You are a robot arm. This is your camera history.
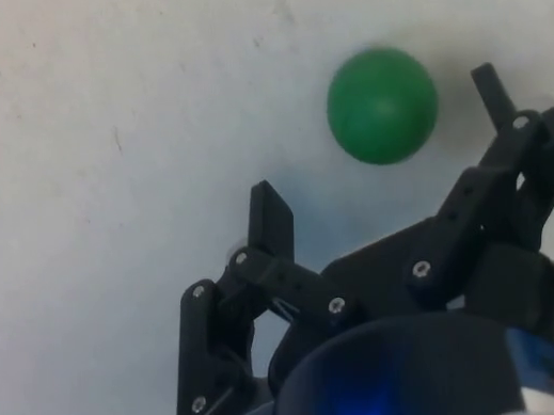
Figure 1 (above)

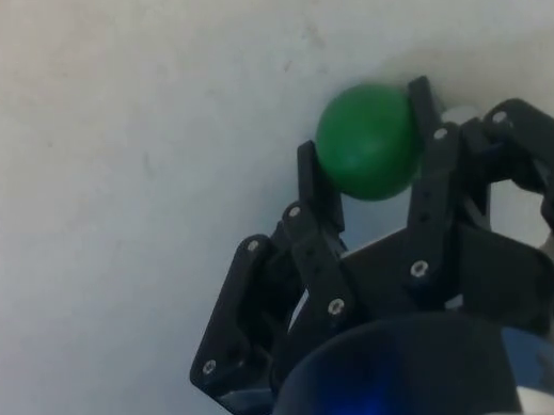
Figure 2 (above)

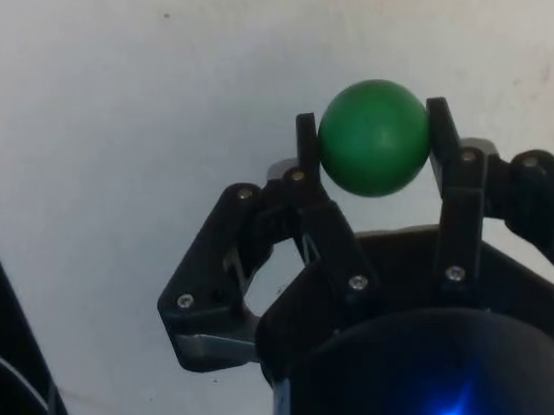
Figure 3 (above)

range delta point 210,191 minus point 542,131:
6 cm
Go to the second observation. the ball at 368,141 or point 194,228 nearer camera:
the ball at 368,141
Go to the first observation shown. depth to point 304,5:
25 cm
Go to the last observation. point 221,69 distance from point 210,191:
9 cm
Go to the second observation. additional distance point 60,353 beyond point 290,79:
14 cm
